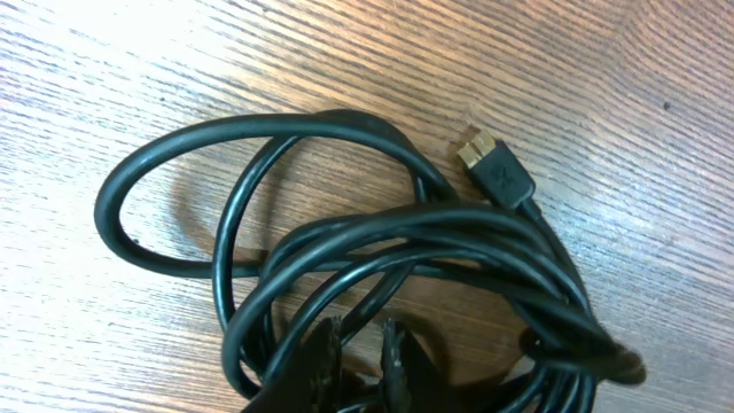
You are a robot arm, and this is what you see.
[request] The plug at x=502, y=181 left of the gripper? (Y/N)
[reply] N
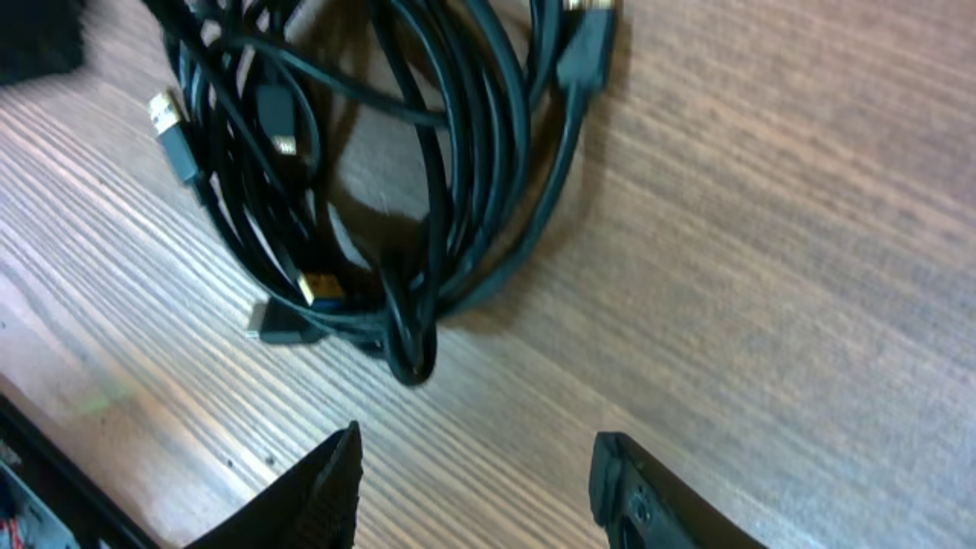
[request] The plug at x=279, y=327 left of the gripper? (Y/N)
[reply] Y
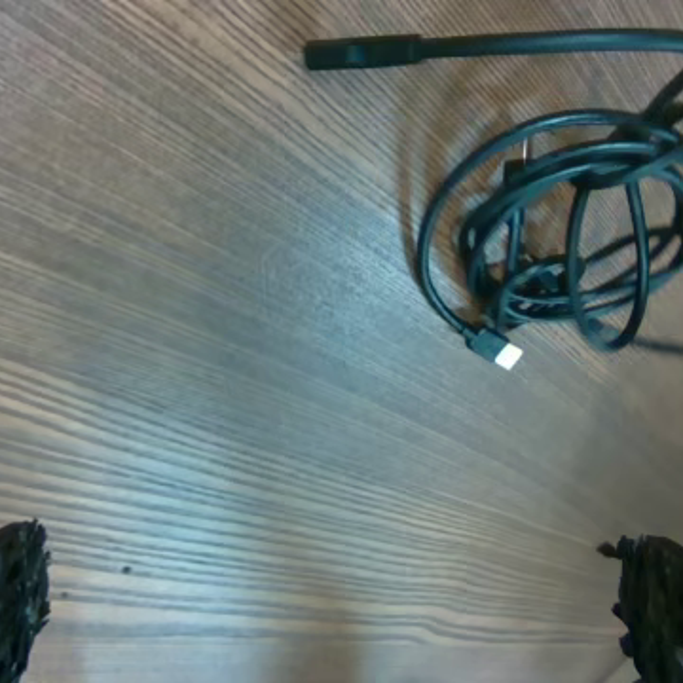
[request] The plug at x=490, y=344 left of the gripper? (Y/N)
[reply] N
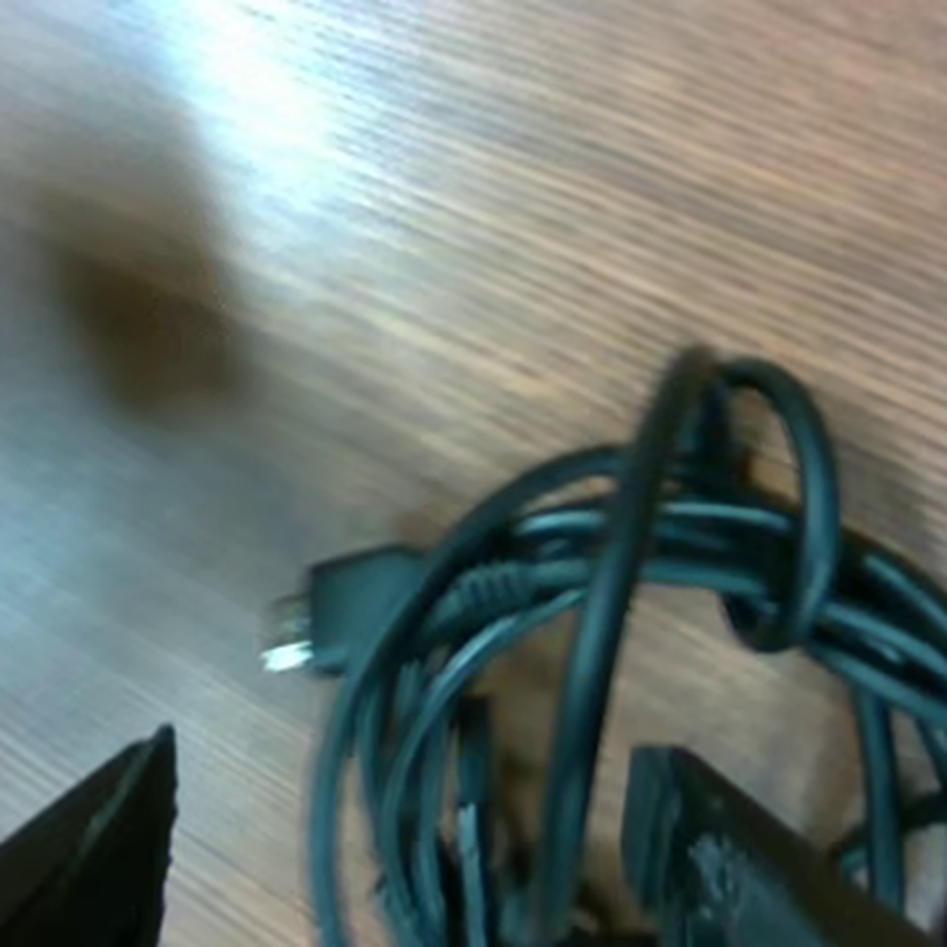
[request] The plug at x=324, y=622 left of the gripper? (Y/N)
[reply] Y
